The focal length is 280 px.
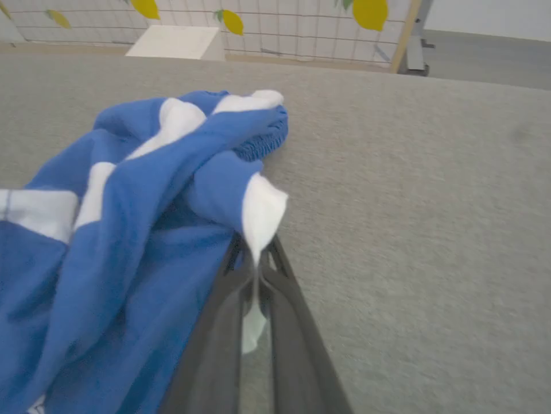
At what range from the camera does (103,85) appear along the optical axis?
0.282 metres

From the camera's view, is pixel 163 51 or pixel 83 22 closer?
pixel 163 51

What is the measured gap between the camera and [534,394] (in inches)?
5.69

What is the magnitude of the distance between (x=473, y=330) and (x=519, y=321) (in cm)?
2.6

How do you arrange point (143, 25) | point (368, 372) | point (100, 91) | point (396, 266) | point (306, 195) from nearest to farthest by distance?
point (368, 372) → point (396, 266) → point (306, 195) → point (100, 91) → point (143, 25)

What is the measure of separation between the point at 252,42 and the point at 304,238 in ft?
2.425

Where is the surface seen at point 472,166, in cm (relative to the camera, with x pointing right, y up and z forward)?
(14.0, 2.9, 21.6)

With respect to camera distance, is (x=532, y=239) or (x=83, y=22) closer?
(x=532, y=239)

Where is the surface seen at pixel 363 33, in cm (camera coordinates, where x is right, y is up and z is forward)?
(20.7, 40.7, 68.3)

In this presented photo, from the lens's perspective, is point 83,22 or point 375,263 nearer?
point 375,263

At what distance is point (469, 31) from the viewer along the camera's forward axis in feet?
2.589

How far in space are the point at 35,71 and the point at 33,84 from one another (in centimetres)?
3.5

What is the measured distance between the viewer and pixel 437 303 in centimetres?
16.6

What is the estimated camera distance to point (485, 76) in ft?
2.657

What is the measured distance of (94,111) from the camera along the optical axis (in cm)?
25.7

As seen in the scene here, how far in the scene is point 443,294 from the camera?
168 millimetres

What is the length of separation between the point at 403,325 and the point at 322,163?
0.383 ft

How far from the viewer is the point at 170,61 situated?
31.2 centimetres

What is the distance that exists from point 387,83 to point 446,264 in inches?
7.08

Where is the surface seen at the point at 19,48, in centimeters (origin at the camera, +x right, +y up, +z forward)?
(-96.0, 60.0, 93.2)

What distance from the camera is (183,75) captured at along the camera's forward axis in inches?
11.44

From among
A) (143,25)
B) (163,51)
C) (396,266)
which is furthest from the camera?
(143,25)

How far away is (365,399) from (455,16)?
3.150 feet
